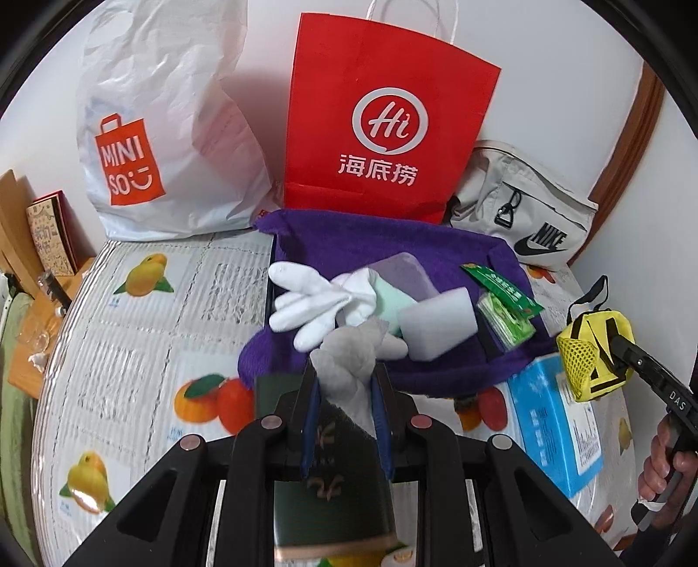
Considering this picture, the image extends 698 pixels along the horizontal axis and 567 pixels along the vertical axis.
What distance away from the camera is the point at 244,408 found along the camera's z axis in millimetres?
198

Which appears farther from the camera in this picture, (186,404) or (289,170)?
(289,170)

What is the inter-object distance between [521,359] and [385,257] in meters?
0.204

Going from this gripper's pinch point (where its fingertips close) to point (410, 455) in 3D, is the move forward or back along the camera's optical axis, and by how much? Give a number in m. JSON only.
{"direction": "back", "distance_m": 0.061}

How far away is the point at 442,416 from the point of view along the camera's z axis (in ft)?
0.403

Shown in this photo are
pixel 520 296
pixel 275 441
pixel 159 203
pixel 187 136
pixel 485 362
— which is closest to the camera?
pixel 275 441

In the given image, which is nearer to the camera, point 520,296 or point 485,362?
point 485,362

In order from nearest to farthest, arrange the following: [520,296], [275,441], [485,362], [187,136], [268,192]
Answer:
[275,441]
[187,136]
[485,362]
[520,296]
[268,192]

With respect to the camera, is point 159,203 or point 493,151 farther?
point 493,151

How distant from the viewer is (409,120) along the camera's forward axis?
0.242 m

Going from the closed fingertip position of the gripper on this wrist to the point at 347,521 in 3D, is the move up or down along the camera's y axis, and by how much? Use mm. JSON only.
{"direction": "down", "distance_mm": 88}

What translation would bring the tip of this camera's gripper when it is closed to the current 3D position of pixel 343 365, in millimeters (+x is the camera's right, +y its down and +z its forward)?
(0, -9, -20)

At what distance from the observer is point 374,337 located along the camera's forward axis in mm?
134

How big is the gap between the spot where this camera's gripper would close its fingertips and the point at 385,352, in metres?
0.085

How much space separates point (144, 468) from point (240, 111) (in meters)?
0.356

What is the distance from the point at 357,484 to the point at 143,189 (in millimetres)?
309

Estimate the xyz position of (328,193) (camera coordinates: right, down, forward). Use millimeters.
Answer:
(-21, -141, 325)

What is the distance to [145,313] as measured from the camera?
224 millimetres

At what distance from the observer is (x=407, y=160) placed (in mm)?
285

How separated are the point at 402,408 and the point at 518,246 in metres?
0.408

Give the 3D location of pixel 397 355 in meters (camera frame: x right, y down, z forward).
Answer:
(0.042, 0.042, 0.210)

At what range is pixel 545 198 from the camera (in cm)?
31.4

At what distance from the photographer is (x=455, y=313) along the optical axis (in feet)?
0.802

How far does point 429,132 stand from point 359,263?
7.10 inches

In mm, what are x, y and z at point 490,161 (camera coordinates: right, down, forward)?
(206, -202, 301)

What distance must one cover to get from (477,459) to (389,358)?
0.481ft

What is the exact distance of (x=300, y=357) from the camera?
222 millimetres
